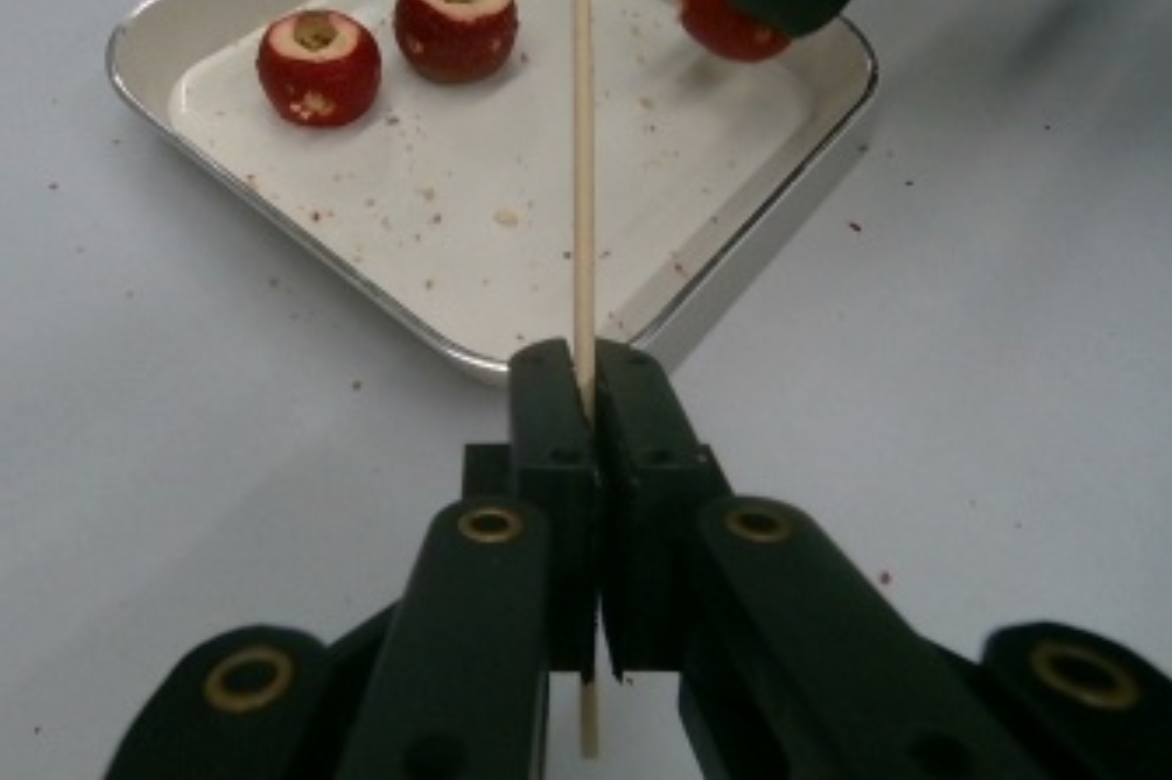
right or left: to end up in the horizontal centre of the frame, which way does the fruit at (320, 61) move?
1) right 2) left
1) right
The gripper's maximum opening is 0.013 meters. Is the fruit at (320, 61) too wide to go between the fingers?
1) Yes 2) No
1) Yes
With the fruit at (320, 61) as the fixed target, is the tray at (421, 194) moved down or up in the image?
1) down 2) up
2) up
